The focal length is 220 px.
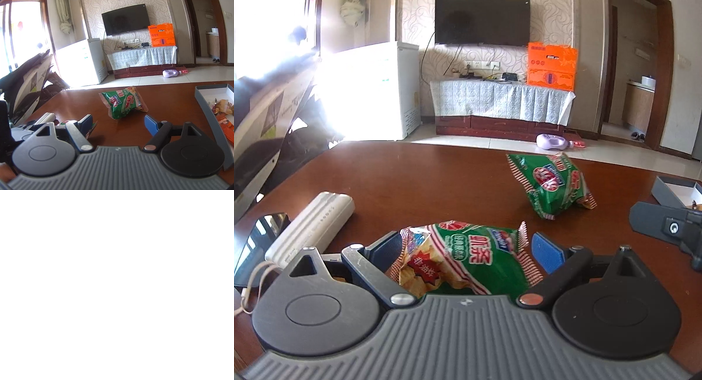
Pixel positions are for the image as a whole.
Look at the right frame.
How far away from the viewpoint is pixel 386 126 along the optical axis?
1829 mm

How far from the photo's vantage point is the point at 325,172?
1.380 ft

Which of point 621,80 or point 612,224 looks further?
point 621,80

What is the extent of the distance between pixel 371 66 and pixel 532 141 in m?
1.583

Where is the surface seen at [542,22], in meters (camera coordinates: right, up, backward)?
(0.752, 1.624, -1.672)

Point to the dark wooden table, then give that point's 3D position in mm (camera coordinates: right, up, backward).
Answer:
[410,181], at (-106, 2, -393)

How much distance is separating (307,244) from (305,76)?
94.3 centimetres

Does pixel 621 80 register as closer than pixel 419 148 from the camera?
No

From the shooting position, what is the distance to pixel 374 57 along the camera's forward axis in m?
1.488

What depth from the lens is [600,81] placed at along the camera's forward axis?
71.98 inches

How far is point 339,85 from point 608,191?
7.122 feet

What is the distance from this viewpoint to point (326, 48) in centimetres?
157.9

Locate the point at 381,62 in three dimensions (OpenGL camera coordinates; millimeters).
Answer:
(-716, 1001, -1513)

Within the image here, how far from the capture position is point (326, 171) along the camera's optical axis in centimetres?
42.7

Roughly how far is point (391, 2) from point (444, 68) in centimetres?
109.4

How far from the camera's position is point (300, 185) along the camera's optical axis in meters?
0.377

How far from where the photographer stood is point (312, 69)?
75.1 centimetres
